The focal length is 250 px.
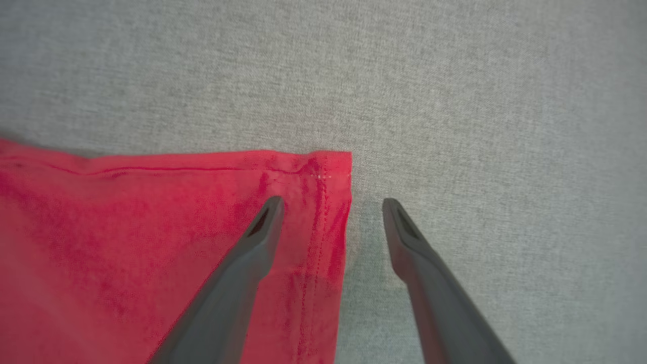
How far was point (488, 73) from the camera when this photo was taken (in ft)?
0.41

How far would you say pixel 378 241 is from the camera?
120 mm

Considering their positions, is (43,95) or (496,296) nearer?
(43,95)

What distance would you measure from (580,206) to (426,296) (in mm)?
139

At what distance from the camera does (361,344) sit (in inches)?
4.78

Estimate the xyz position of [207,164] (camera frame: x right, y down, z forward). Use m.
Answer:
(-0.050, -0.007, 0.109)

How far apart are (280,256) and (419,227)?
68mm

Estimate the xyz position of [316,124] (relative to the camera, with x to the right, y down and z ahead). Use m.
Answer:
(-0.002, -0.026, 0.115)

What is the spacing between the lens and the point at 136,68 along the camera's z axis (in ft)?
0.34

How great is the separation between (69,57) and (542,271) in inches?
10.03

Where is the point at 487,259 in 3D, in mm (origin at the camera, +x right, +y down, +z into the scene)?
(86, 41, 128)

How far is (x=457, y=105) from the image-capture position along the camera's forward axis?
124 mm

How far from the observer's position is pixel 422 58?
0.399 ft

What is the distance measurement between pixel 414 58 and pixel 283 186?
8.9cm

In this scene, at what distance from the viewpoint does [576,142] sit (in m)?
0.14

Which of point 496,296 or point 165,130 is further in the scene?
point 496,296

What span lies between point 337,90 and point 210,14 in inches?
2.60

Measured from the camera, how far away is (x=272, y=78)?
0.370 ft

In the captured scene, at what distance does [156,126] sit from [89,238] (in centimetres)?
5.6

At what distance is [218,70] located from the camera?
110 millimetres
